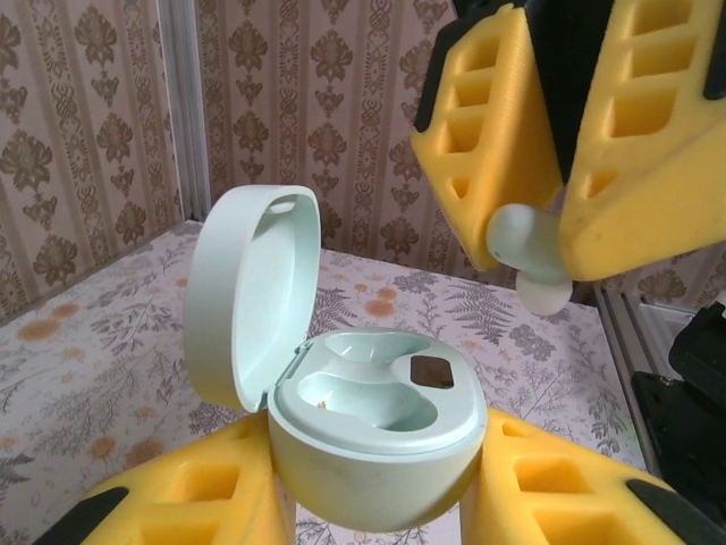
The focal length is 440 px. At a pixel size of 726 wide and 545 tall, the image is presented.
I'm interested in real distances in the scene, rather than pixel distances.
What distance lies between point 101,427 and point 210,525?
1.374 feet

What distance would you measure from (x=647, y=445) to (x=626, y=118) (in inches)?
18.08

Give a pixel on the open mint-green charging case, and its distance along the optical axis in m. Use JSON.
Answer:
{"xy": [365, 400], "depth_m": 0.085}

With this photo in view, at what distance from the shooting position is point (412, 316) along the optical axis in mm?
600

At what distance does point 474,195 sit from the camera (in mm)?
100

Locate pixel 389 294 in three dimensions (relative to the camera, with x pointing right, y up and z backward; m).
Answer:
(0.033, -0.031, -0.642)

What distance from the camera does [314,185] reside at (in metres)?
0.774

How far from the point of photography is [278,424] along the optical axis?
72 millimetres

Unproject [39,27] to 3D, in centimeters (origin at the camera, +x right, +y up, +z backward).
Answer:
(-38.7, 29.0, -51.8)

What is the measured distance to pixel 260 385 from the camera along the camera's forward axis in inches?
3.40

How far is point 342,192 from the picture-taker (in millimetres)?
765

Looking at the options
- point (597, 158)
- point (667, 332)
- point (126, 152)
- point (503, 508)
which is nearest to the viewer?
point (503, 508)

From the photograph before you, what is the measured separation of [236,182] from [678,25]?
0.804 meters

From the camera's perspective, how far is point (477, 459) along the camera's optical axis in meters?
0.075

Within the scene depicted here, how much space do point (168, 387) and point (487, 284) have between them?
472 millimetres

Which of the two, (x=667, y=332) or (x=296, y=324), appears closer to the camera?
(x=296, y=324)

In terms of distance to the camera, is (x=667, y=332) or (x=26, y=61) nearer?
(x=26, y=61)

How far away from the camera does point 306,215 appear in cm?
10.5
